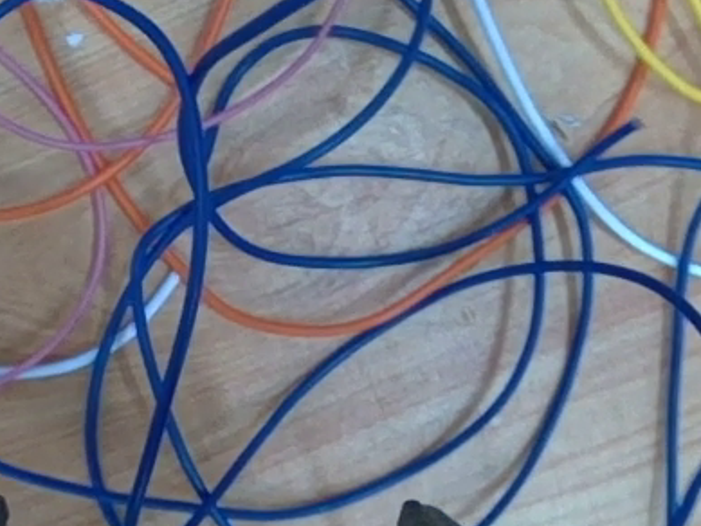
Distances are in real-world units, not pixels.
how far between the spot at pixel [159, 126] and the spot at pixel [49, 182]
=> 2.0 centimeters
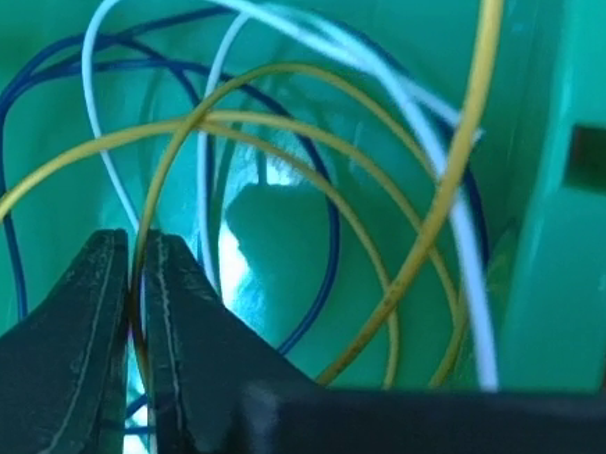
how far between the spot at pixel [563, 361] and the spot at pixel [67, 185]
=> 11.1 centimeters
